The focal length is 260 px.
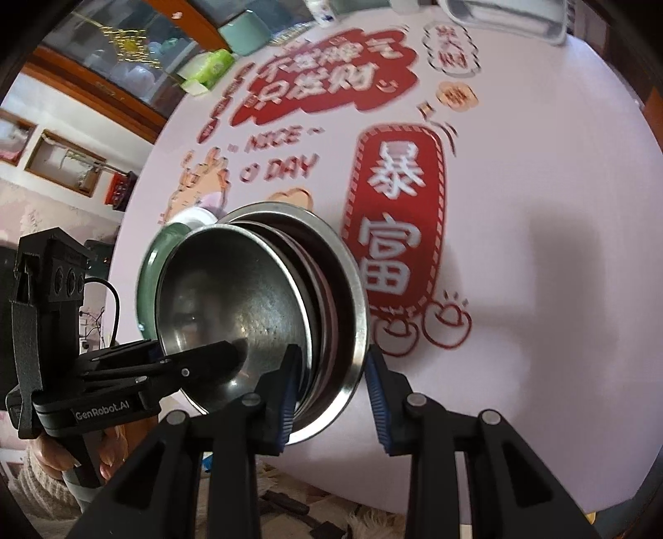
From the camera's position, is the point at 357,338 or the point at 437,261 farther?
the point at 437,261

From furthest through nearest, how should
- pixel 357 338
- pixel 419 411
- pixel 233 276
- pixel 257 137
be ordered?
pixel 257 137, pixel 233 276, pixel 357 338, pixel 419 411

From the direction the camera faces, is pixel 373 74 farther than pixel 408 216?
Yes

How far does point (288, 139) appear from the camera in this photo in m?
0.295

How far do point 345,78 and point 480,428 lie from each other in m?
0.418

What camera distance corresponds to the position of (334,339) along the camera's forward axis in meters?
0.119

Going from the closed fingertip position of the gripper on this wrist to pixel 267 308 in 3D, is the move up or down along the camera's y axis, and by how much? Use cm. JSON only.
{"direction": "up", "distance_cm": 2.3}

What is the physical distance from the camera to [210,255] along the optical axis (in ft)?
0.450

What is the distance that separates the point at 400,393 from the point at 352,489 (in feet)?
0.642

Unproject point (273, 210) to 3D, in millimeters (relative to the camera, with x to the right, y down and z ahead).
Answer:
(-35, -45, 144)

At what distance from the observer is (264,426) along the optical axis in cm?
6.9

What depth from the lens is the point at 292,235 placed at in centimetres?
13.9

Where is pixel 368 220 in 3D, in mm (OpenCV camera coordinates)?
(34, -61, 233)

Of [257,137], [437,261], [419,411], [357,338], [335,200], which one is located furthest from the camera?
[257,137]

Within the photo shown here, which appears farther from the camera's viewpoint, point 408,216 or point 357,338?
point 408,216

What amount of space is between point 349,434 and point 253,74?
0.651 m

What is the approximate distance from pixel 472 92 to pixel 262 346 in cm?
35.7

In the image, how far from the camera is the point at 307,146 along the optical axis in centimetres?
27.9

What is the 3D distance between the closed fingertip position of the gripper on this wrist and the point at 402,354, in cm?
9.5

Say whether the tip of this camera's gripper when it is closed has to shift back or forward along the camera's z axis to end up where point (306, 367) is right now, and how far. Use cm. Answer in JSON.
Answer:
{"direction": "back", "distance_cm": 2.1}

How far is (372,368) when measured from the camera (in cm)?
10.4

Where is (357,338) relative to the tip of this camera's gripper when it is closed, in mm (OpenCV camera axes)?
(11, -11, -10)

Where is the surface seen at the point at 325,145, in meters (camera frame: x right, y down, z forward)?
(-0.008, -0.166, 0.269)

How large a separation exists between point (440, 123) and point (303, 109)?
0.193 metres

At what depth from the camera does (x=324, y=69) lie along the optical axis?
0.306m

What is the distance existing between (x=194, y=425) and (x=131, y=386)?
0.049 metres

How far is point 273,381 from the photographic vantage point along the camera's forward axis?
90 millimetres
